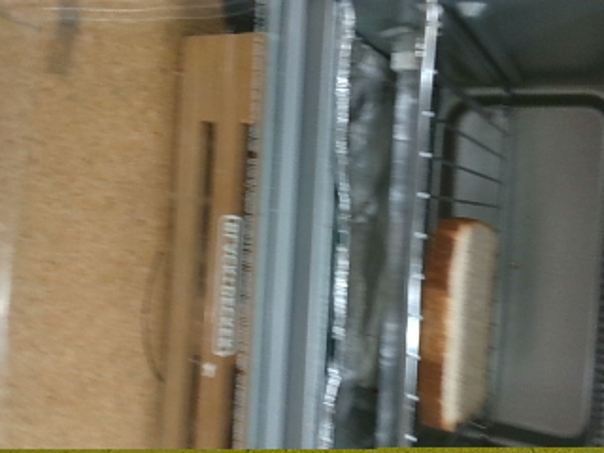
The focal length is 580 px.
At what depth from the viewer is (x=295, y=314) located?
0.282 m

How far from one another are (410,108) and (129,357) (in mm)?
224

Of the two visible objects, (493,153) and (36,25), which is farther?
(493,153)

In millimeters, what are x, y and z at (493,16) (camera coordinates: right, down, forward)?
(91, -104, 289)

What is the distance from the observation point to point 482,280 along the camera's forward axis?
32.1cm

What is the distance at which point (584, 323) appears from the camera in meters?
0.446

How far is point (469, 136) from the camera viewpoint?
47.0 cm

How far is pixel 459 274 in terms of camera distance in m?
0.270

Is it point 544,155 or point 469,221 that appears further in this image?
point 544,155

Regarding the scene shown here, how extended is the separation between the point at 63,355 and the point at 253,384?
8.4cm

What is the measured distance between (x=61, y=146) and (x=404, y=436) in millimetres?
196

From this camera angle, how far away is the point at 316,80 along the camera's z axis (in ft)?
0.907

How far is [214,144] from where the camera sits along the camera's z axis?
0.974ft

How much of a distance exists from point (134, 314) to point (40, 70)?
12.2 cm

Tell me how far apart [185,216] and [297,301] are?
7.6 centimetres

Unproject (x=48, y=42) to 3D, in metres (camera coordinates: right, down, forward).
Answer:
(-0.106, -0.073, 0.235)

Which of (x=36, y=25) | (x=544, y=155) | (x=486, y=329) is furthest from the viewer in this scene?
(x=544, y=155)

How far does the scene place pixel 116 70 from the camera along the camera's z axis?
0.267m

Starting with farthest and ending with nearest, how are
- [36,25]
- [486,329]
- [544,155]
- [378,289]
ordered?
1. [544,155]
2. [378,289]
3. [486,329]
4. [36,25]

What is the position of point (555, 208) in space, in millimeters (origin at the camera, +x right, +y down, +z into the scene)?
(190, -12, 451)

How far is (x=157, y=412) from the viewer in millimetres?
309

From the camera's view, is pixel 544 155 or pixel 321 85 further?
pixel 544 155

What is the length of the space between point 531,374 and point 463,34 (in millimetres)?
281
